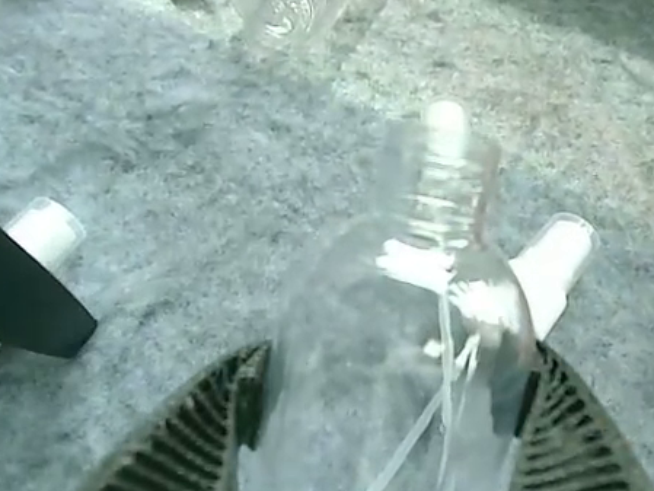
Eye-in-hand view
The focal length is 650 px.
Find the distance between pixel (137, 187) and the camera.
212 mm.

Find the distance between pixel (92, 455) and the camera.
170 mm.

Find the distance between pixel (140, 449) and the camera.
92 mm.

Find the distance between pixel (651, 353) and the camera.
196 mm.

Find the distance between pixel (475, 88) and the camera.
249 mm.

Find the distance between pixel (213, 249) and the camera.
203 mm.

